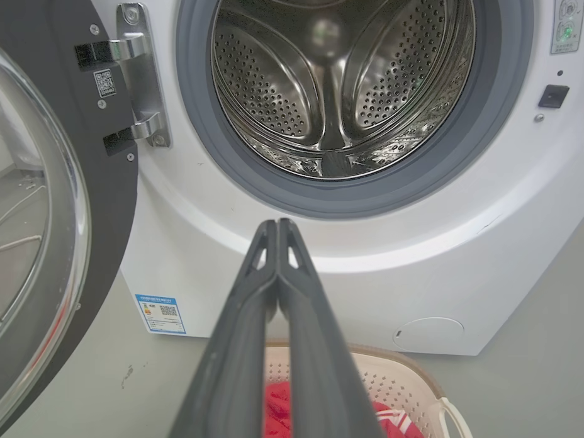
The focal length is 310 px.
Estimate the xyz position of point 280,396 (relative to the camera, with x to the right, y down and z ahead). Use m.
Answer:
(-0.016, 0.256, 0.451)

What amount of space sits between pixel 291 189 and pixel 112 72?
230 millimetres

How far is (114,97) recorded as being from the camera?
272 millimetres

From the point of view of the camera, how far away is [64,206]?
7.84 inches

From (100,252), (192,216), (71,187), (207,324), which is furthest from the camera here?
(207,324)

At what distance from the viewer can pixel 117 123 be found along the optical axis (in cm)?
28.3

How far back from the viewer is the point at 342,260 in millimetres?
455

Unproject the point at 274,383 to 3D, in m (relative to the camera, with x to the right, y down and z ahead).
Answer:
(-0.027, 0.248, 0.472)

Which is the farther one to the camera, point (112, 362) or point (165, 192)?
point (112, 362)

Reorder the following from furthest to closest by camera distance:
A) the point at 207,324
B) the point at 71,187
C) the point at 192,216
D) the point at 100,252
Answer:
the point at 207,324 → the point at 192,216 → the point at 100,252 → the point at 71,187

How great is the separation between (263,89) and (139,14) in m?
0.435

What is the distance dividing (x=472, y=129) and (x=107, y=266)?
16.24 inches

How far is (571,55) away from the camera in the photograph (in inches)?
11.16

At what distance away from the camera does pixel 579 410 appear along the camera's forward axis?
1.719ft

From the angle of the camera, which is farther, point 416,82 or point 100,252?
point 416,82

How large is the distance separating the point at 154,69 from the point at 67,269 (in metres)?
0.212

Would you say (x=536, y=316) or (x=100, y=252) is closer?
(x=100, y=252)

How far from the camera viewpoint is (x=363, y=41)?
2.054 feet

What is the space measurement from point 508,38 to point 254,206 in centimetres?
32.0

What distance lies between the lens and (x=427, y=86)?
670 millimetres

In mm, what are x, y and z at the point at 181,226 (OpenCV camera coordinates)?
(-148, 11, 412)

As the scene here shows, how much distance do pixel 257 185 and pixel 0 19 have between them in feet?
0.881

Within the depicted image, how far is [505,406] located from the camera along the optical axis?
1.742 feet
